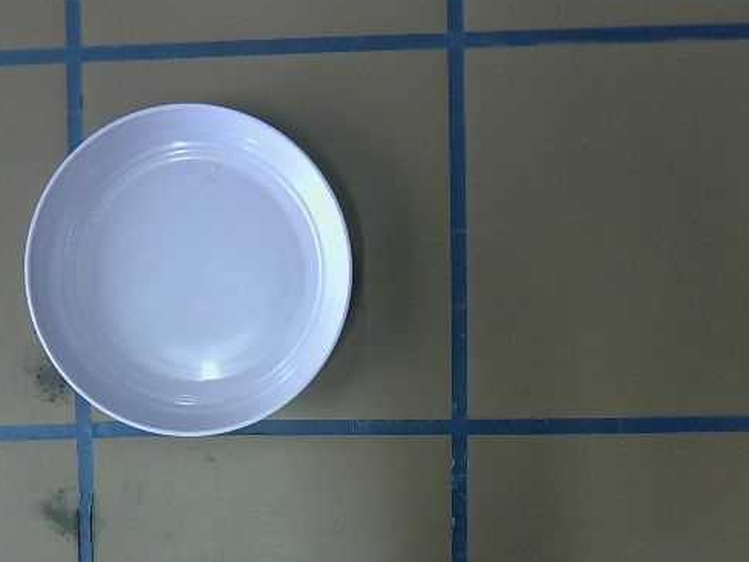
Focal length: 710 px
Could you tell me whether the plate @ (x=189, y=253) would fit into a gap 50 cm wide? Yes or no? yes
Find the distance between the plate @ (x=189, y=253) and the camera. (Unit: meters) 0.444
